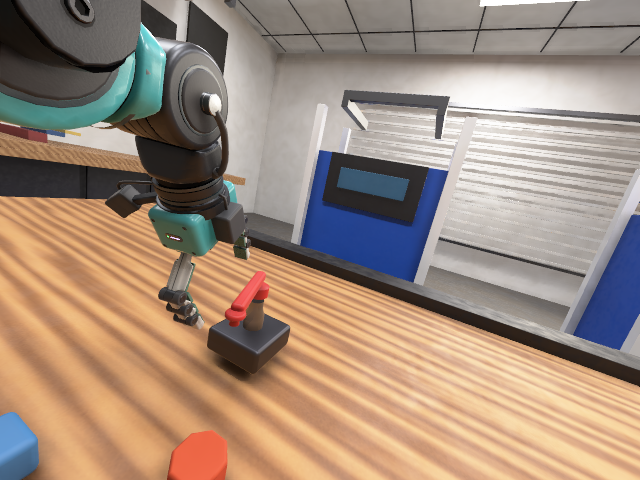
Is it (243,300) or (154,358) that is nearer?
(243,300)

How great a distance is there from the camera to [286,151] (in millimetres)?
6309

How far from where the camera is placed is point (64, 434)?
11.50 inches

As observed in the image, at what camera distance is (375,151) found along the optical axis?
5429 mm

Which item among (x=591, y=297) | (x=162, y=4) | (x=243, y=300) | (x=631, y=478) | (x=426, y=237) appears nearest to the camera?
(x=243, y=300)

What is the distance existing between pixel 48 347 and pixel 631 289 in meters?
2.202

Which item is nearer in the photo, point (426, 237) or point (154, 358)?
point (154, 358)

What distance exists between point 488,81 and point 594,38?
1.292 meters

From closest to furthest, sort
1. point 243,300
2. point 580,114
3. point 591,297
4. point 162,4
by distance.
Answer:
1. point 243,300
2. point 591,297
3. point 162,4
4. point 580,114

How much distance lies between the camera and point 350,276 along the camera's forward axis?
0.979 meters

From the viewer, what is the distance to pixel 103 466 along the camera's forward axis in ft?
0.890

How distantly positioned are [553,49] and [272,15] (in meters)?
4.847

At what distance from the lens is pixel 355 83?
5435mm

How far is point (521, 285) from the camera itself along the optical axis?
15.237 feet

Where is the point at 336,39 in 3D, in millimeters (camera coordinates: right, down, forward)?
(332, -4040, 4999)

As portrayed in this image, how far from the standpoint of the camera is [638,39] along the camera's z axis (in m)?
3.455

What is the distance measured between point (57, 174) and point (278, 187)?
14.839 feet

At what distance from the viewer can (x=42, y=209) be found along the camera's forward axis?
103.9 centimetres

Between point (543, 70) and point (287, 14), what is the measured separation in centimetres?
456.6

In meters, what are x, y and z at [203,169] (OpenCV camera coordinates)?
(-0.101, -0.061, 0.215)

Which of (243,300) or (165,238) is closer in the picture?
(165,238)

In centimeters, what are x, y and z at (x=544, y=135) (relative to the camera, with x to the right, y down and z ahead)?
(386.3, -179.8, 426.9)

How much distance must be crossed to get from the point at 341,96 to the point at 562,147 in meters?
4.220
